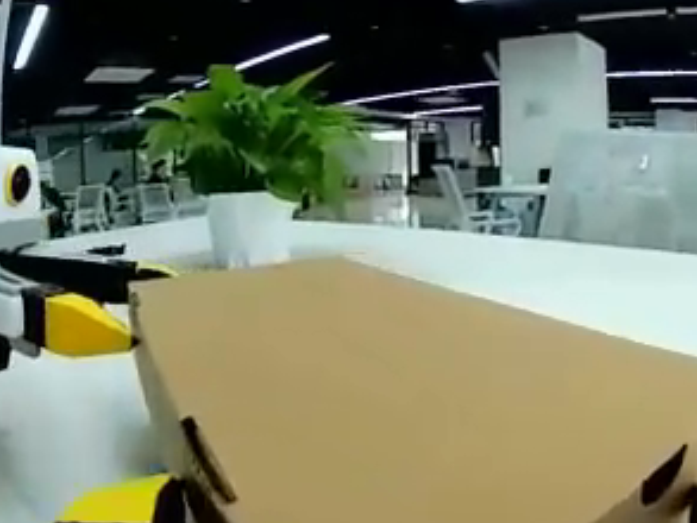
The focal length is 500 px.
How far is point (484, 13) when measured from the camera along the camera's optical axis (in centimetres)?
438.5

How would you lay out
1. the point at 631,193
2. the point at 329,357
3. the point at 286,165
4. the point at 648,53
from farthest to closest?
the point at 648,53, the point at 631,193, the point at 286,165, the point at 329,357

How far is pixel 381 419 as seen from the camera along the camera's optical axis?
0.117 meters

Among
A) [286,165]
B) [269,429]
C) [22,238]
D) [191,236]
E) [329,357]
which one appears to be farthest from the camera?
[191,236]

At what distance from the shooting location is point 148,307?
22.2 cm

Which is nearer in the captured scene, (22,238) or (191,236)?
(22,238)

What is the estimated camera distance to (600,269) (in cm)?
71.0

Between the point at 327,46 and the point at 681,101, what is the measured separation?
412.6cm

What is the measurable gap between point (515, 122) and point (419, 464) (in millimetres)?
5404

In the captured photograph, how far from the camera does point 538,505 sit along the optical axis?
8.2 cm

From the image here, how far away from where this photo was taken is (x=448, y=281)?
2.232 ft

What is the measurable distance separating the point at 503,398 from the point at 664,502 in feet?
0.167

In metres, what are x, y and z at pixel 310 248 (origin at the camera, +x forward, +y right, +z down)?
(0.996, -0.076, -0.026)

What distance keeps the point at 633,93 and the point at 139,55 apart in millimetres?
5770

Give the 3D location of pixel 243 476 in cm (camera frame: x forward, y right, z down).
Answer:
(9.6, -2.3, 4.4)

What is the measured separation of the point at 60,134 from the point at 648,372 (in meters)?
6.443

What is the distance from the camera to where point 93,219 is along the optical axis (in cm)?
502.9

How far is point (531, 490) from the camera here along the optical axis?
87mm

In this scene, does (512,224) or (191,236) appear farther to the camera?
(512,224)

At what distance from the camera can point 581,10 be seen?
4164 mm

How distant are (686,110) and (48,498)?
6276 millimetres

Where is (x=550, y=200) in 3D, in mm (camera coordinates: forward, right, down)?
(1034, 442, -135)

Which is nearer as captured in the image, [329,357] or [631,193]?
[329,357]
